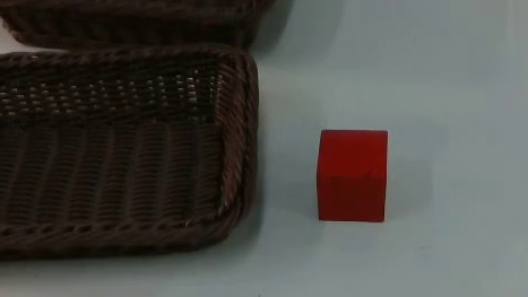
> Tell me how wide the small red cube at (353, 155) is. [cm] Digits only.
4.7
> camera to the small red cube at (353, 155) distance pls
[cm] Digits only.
48.1
